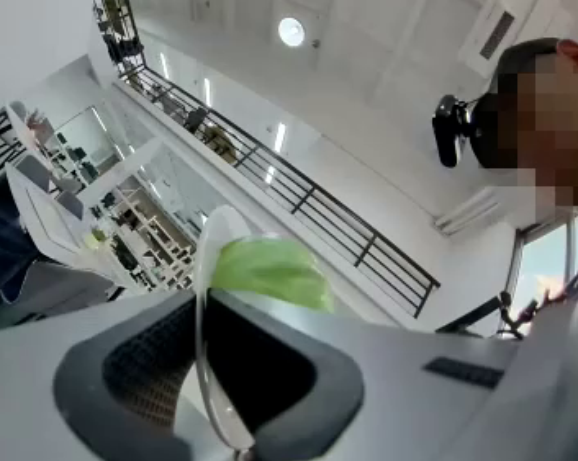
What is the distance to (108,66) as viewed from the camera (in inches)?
138.87

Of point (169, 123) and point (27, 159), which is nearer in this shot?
point (27, 159)

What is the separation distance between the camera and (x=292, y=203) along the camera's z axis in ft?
13.349

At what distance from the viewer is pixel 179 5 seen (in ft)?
15.771

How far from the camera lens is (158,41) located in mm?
5111

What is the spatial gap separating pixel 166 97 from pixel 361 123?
4.178 m

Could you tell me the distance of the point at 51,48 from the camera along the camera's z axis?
160.4 centimetres

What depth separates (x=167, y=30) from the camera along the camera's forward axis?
5074 mm

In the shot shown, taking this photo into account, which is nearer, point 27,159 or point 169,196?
point 27,159

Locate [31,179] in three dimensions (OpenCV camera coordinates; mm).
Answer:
(-1489, -230, 928)

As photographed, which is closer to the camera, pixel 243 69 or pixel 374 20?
pixel 374 20

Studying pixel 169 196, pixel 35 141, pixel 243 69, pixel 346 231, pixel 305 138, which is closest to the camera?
pixel 35 141

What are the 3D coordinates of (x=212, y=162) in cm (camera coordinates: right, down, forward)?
(-120.6, -108.4, 376.0)

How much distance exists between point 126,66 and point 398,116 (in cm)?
637.3

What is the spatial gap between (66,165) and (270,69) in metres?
6.646

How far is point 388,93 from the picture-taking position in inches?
183.86

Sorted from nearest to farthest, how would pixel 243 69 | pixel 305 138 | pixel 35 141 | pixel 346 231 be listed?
pixel 35 141 < pixel 346 231 < pixel 243 69 < pixel 305 138

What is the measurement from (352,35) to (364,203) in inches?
125.84

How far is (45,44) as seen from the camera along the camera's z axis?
149.5cm

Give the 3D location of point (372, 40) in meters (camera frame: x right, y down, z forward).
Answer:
(1.822, -3.367, 3.945)

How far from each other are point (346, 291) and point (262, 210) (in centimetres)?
165.5

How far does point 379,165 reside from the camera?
15.583 ft

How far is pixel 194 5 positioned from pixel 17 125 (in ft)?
21.424
